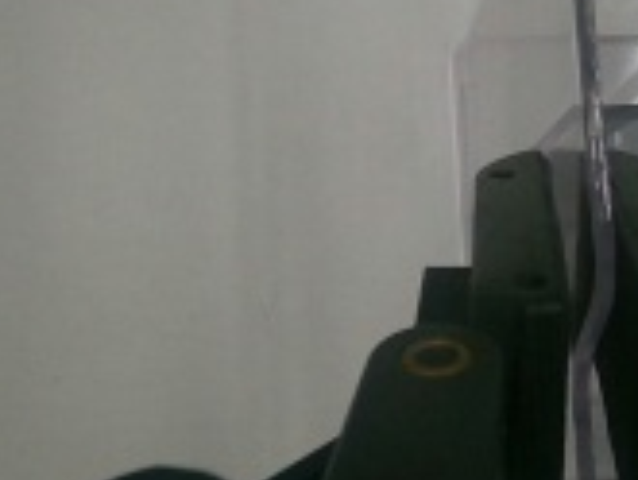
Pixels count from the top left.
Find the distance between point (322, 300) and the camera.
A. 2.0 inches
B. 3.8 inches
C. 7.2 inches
C.
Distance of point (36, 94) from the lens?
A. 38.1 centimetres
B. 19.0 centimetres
B.
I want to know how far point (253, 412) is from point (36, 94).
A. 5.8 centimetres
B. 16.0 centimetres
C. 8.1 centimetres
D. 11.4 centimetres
C.
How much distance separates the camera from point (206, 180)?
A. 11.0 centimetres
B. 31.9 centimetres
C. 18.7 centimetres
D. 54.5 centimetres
C.
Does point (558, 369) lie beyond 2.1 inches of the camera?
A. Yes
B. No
A.
